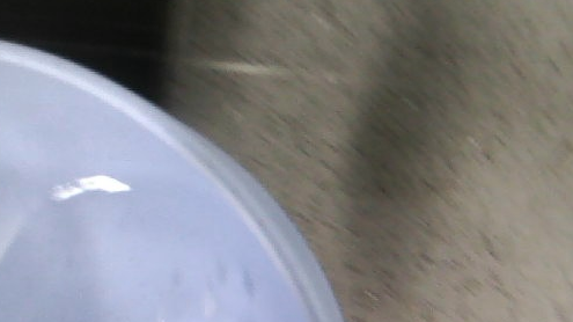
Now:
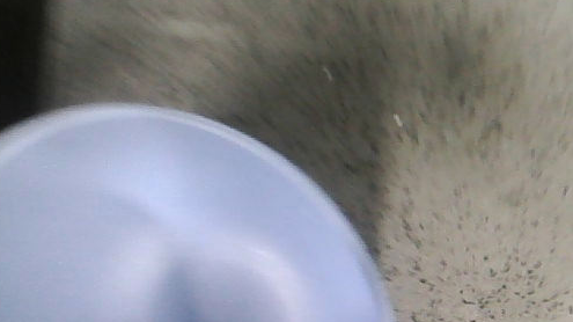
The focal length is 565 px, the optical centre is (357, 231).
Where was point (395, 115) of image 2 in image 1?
[470, 138]
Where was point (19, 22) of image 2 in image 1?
[143, 69]
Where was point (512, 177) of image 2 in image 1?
out of view
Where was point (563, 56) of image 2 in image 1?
out of view
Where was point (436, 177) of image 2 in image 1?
[512, 194]
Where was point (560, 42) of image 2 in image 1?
out of view
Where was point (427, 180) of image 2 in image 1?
[503, 197]
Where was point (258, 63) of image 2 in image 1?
[347, 96]
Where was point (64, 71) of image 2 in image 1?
[180, 109]
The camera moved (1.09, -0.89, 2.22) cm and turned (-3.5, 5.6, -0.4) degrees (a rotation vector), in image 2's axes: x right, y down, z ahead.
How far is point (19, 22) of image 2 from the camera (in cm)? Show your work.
Match in image 1: (143, 69)
Lens distortion: small
Without the rotation = (143, 69) rotated by (3.5, -5.6, 0.4) degrees = (73, 21)
Disparity in x = 73 - 19 = 54 px
Pixels from centre = 73 - 357 = -284 px
Depth = (focal length × move right - pixels from centre × move ahead) / disparity = (565 × 1.09 - (-284) × 2.22) / 54 = (615.85 - (-630.48)) / 54 = 1246.33 / 54 = 23.1 cm
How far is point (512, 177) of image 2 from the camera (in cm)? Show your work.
Match in image 1: out of view, so can't triangulate
Estimated depth ≈ 21.4 cm
